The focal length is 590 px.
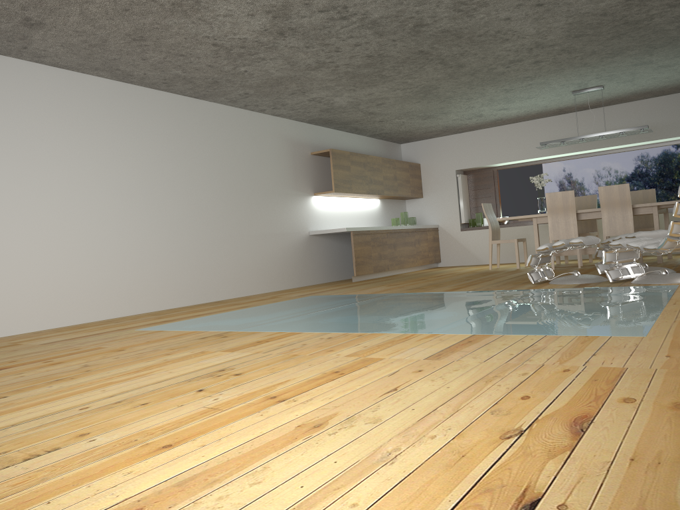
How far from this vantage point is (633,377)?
200cm

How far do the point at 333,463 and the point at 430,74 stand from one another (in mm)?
6045

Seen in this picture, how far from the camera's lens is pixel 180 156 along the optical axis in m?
6.80

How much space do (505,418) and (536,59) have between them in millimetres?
5808

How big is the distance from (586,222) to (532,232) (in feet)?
4.11

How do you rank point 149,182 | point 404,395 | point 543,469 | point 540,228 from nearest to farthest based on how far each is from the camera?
1. point 543,469
2. point 404,395
3. point 149,182
4. point 540,228

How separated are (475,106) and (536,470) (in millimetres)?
8020

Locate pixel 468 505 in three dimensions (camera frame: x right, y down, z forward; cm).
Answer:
(25, 52, 115)

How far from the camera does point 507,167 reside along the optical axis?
1084 cm

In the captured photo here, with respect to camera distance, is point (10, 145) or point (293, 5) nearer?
point (293, 5)

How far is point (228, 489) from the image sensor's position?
1325 millimetres

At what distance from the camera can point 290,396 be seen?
214 cm

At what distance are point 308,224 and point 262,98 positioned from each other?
7.13ft

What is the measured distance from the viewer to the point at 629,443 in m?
1.40

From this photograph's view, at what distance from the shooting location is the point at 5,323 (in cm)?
502

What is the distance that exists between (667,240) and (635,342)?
105 inches

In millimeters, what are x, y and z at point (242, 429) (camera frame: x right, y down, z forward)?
(-292, 579, 1769)

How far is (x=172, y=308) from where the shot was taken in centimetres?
653

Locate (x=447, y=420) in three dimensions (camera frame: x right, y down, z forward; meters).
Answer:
(0.31, 0.53, 1.70)

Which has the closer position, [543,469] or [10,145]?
[543,469]

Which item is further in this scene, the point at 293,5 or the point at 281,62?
the point at 281,62

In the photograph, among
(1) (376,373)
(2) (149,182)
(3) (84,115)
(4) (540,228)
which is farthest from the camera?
(4) (540,228)

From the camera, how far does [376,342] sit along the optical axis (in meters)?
3.13
